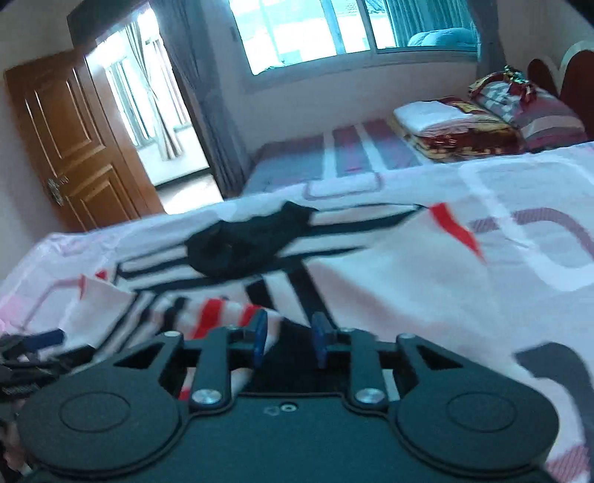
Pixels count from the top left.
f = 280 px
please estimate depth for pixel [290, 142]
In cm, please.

162.4 cm

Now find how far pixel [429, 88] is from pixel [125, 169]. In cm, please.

237.3 cm

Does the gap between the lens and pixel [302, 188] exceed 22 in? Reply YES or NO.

NO

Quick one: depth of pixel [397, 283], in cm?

20.4 cm

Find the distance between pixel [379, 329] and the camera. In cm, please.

17.8 cm

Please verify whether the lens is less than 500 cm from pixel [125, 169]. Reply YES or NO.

YES

